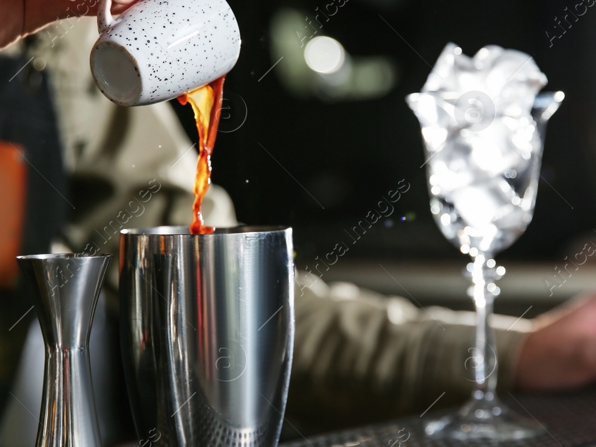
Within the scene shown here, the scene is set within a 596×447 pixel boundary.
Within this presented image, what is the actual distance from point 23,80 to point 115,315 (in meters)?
0.31

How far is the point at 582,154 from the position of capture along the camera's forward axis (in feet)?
9.43

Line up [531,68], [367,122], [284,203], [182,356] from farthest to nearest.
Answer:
1. [367,122]
2. [284,203]
3. [531,68]
4. [182,356]

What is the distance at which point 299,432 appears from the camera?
46.7 inches

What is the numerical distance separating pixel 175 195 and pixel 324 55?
236 cm

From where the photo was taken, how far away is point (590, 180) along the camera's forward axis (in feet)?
9.56

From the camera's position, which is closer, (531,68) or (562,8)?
(531,68)

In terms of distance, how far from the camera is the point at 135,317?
20.6 inches

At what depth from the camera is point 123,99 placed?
0.50 meters

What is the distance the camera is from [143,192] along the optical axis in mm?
1116

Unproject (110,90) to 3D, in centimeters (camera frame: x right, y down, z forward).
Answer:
(-11, -8, 51)

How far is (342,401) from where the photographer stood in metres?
1.06

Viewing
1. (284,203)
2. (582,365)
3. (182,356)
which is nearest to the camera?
(182,356)

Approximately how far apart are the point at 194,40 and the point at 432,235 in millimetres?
2720

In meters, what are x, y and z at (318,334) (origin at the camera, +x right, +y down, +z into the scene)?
(0.03, 0.13, 1.06)

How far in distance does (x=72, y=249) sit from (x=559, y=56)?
215cm

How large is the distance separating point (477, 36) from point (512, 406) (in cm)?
189

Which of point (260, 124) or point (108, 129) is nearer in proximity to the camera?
point (108, 129)

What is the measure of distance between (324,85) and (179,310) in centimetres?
298

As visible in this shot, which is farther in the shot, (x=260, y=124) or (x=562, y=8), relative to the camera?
(x=562, y=8)

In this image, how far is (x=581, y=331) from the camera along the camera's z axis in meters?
0.89

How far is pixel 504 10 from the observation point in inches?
109

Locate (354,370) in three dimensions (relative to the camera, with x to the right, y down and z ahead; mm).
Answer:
(66, 173, 1023)
